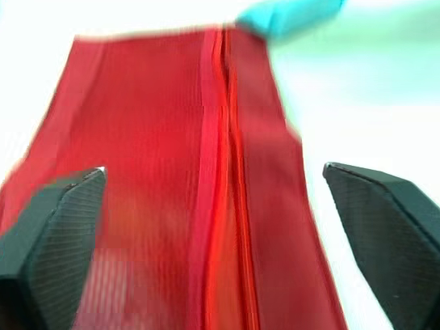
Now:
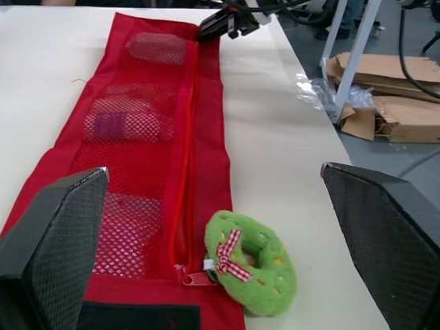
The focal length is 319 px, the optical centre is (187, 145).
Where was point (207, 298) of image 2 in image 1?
hidden
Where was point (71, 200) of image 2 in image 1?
on the gripper
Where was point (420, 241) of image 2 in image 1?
on the gripper
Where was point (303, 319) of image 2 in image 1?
out of view
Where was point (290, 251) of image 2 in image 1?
out of view
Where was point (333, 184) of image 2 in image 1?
on the gripper
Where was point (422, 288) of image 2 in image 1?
on the gripper
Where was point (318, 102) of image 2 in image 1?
out of view
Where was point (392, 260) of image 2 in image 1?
on the gripper
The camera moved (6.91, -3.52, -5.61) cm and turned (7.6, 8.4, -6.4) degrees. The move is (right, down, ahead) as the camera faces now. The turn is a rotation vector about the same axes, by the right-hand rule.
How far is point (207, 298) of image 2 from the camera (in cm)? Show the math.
In image 1: hidden, so can't triangulate
Depth by eye ≈ 20.7 cm
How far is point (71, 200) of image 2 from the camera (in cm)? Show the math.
In image 1: it moves with the camera, so can't triangulate
Depth by eye ≈ 7.4 cm
